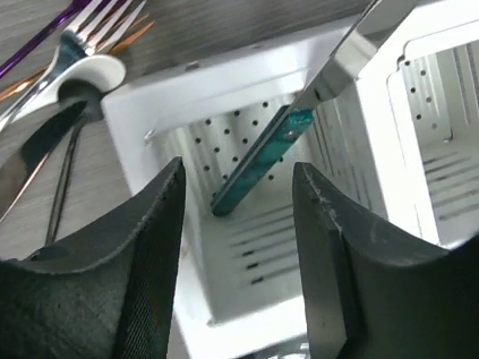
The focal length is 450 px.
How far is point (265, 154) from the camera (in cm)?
19.2
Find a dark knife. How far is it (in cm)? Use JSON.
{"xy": [7, 186], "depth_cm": 26.7}
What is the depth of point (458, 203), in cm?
19.9
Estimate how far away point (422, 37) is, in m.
0.16
